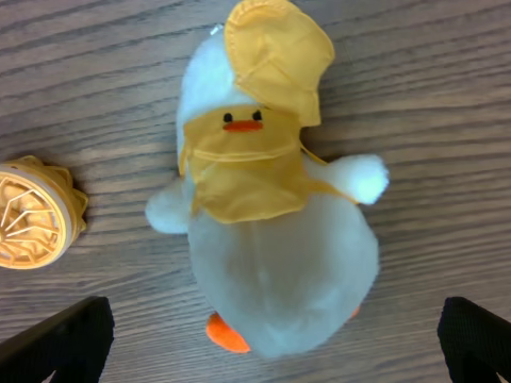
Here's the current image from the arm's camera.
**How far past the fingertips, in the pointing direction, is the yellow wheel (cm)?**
6.3 centimetres

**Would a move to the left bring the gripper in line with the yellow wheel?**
yep

